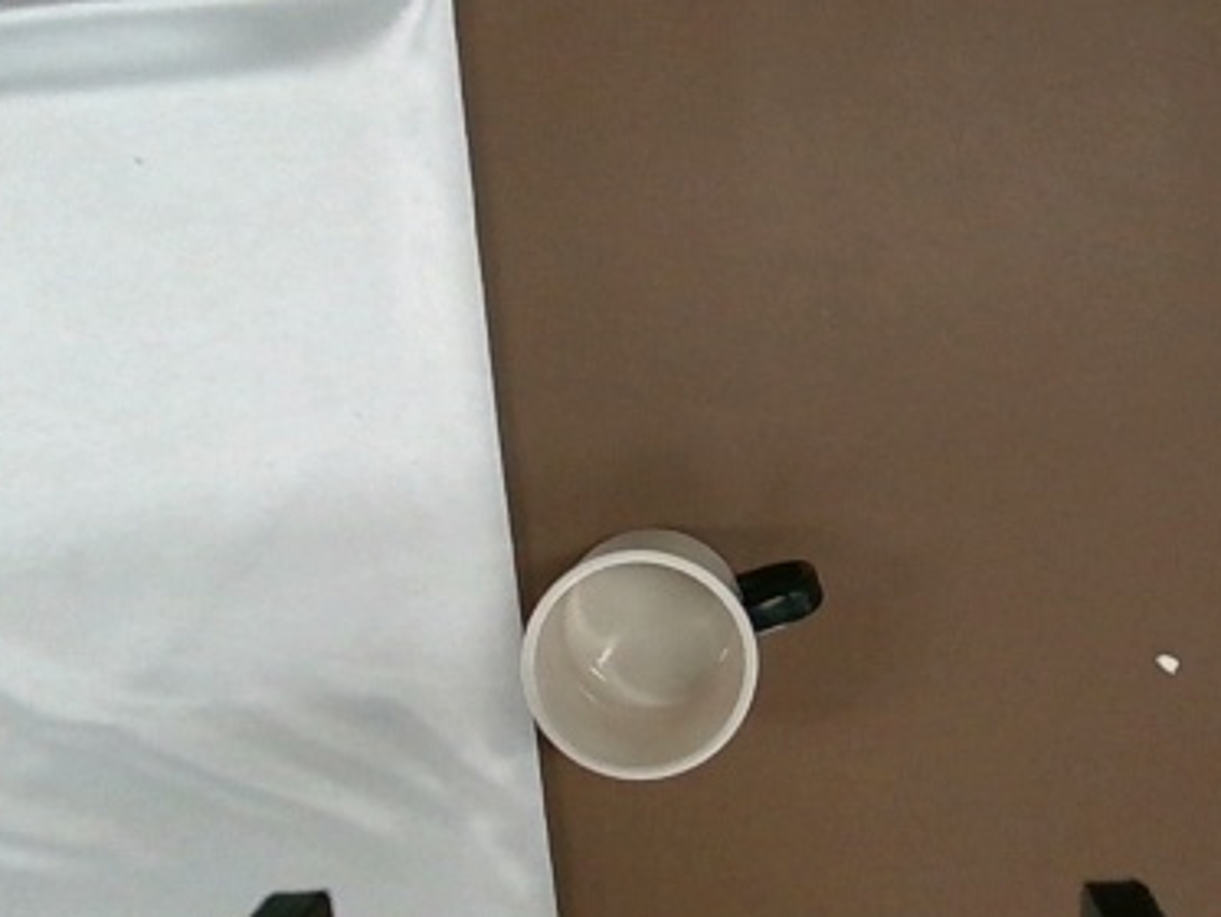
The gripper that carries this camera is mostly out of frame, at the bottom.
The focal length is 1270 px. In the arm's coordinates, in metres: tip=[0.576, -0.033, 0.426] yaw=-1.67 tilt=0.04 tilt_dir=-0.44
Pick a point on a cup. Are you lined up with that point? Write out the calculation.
Cup: pixel (639, 650)
Going straight down, the gripper lands at: (753, 499)
Error right in the image ≈ -0.054 m
Error up in the image ≈ -0.068 m
Image right, in the arm's axes = (cos(yaw), sin(yaw)) = (cos(-1.67), sin(-1.67)) = (-0.099, -0.995)
Image up, in the arm's axes = (-sin(yaw), cos(yaw)) = (0.995, -0.099)
Move = error right × image right + error up × image up = -0.054 × (-0.099, -0.995) + (-0.068) × (0.995, -0.099) = (-0.062, 0.060) m
Target = tip + move = (0.576, -0.033) + (-0.062, 0.060) = (0.514, 0.027) m
Length of the move = √((-0.062)² + 0.060²) = 0.086 m
Lined up (within 0.02 m)? 0.086 ≥ 0.02, so no
